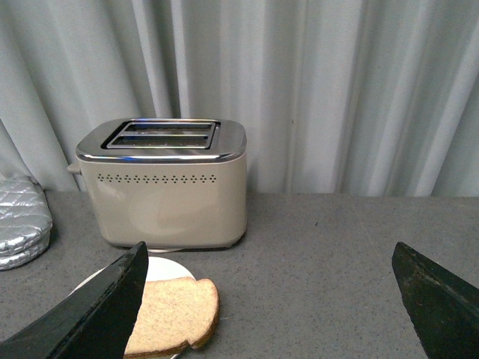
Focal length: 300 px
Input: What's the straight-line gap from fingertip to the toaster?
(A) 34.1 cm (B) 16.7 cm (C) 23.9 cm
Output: (A) 34.1 cm
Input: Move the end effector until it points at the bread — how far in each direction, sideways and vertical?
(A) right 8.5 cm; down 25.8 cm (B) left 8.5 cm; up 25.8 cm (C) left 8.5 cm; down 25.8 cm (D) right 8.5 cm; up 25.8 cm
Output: (C) left 8.5 cm; down 25.8 cm
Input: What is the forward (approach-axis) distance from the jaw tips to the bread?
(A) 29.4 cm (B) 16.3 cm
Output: (B) 16.3 cm
